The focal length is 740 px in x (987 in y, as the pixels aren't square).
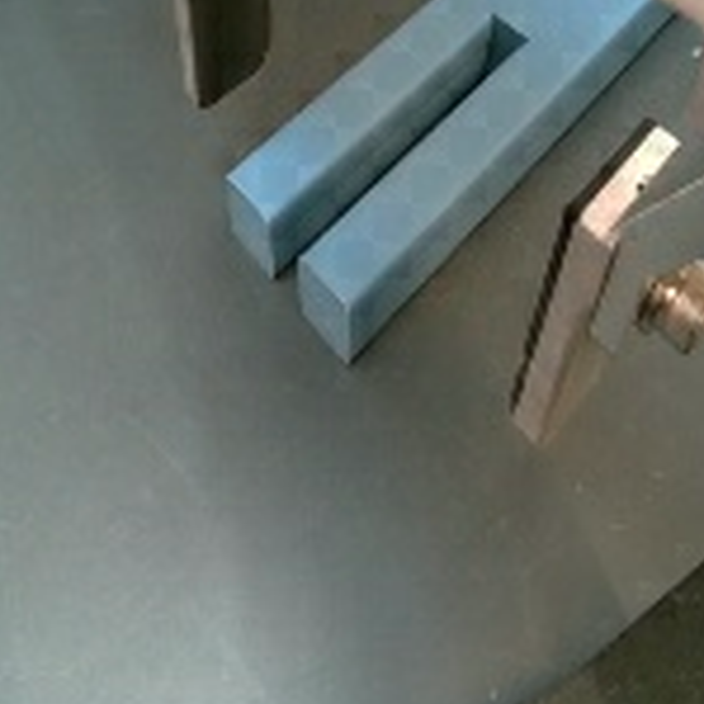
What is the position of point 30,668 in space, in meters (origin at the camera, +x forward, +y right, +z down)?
(0.131, -0.058, 0.043)

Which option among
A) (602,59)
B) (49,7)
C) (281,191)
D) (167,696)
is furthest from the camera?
(49,7)

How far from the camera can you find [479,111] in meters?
0.171

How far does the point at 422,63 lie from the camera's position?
0.586 ft

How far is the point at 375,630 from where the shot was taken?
13.4cm

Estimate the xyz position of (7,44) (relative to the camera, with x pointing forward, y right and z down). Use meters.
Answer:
(0.206, -0.098, -0.066)

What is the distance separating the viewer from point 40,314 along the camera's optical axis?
0.165 m

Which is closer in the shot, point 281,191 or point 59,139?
point 281,191

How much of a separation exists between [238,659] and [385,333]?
6.1 centimetres

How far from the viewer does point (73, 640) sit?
13.3cm

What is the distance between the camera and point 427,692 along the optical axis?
130 mm

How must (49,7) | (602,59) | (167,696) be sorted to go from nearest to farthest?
(167,696) → (602,59) → (49,7)

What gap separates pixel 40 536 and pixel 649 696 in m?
0.112

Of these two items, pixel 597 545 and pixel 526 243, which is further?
pixel 526 243

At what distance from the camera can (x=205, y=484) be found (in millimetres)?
147

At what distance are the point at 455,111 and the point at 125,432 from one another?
9.1 centimetres

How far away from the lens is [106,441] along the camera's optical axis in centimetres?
15.1

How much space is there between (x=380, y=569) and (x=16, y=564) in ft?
0.229

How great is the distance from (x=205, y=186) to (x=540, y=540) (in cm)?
10.1

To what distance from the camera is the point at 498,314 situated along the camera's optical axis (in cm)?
16.6

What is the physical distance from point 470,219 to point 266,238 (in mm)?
46

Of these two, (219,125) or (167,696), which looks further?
(219,125)

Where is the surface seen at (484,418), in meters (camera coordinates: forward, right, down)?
(0.154, 0.027, 0.010)
